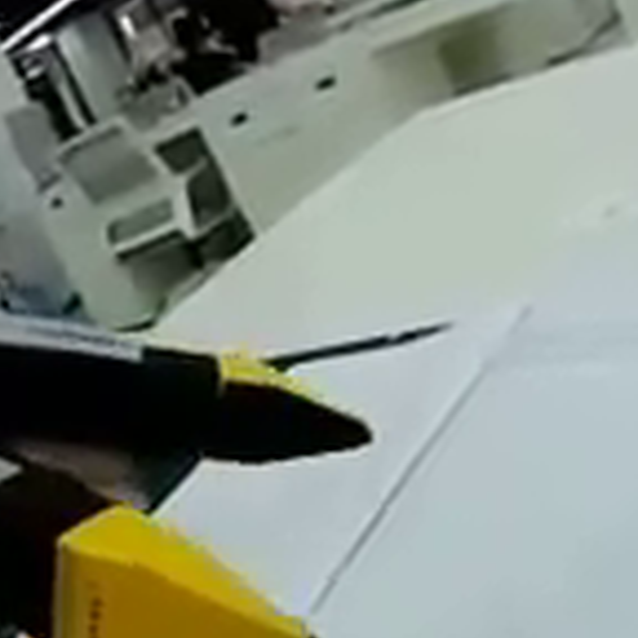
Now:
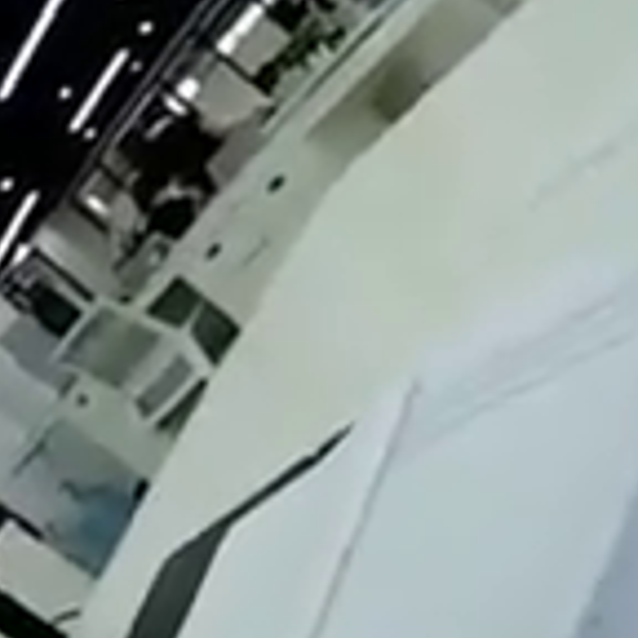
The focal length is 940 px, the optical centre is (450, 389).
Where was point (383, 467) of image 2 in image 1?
[481, 372]
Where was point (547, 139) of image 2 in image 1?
out of view
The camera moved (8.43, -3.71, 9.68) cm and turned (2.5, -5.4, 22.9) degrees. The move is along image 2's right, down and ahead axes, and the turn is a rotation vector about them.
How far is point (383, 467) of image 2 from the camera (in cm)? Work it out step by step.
Same point in image 1: (481, 372)
Lens distortion: small
With the camera's turn undone = (481, 372) rotated by (-2.5, 5.4, -22.9) degrees = (567, 384)
Disparity in x = 567 − 383 = 184 px
Pixels from centre = 567 − 450 = 117 px
Depth = (focal length × move right − pixels from centre × move ahead) ÷ disparity = (940 × 8.43 − 117 × 9.68) ÷ 184 = (7924.2 − 1132.56) ÷ 184 = 6791.64 ÷ 184 = 36.9 cm
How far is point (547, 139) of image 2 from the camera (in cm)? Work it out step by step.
Same point in image 1: out of view, so can't triangulate
Depth by eye ≈ 54.3 cm
